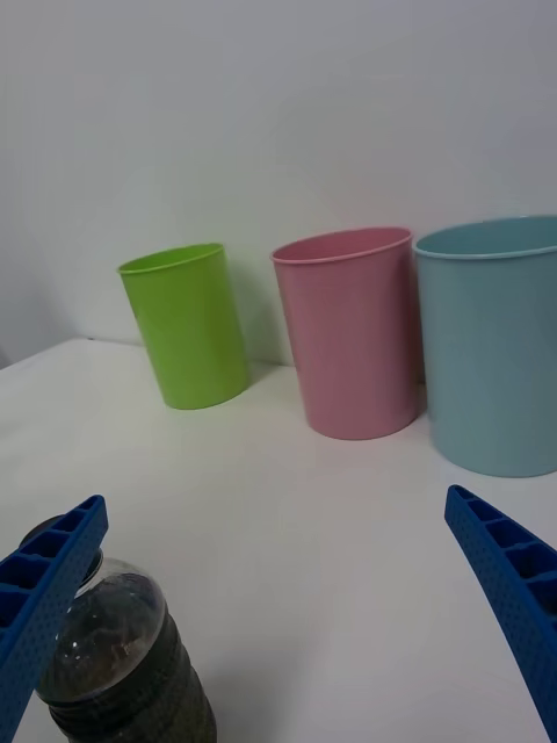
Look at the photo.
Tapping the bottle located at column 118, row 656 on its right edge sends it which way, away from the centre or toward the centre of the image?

Away from the centre.

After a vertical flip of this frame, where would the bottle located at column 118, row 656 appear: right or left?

Left.

